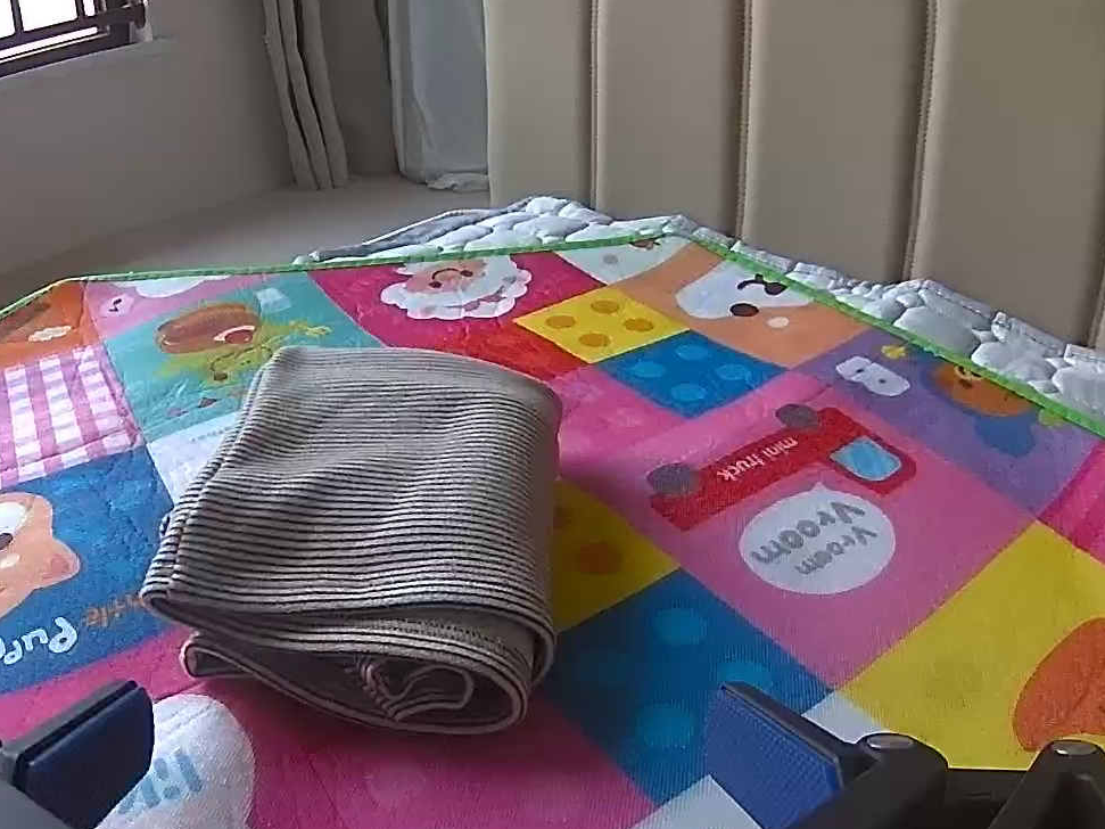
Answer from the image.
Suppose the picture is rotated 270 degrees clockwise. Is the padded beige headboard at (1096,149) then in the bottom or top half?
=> top
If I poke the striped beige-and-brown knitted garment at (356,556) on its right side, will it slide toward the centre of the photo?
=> no
